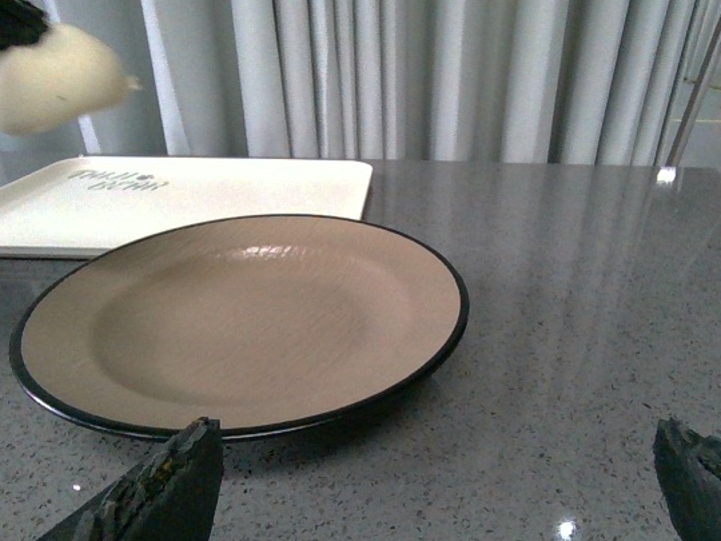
[request] I'd like to know the vertical offset, gripper frame, from my fingers' line to the bun. In metres, please. Tell me briefly.
[reply] Looks like 0.040m up.
[request] State the distance between the gripper fingertips and the plate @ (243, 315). In metres, please. Tell me briefly.
[reply] approx 0.238m
[request] What left-right shift would put the TCP in line with the bun? In metres, please. Tell me briefly.
[reply] Something like 0.177m left.
[request] Give me the range from the camera to the bun. In metres, please. Tell me briefly.
[reply] 0.265m or so.
